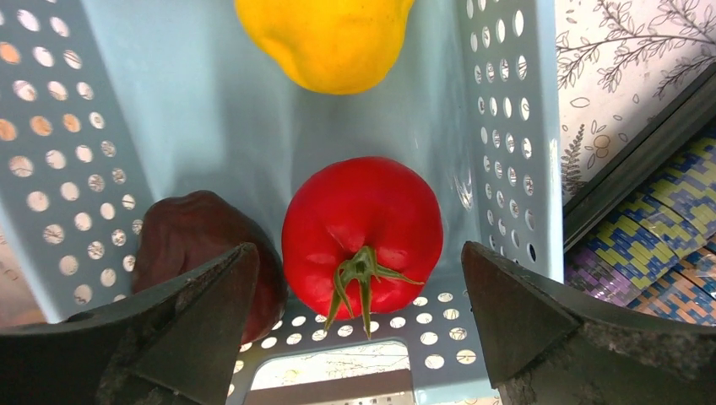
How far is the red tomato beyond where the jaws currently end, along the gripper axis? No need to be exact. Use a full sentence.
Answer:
The gripper's remaining advance to be level with the red tomato is 0.01 m.
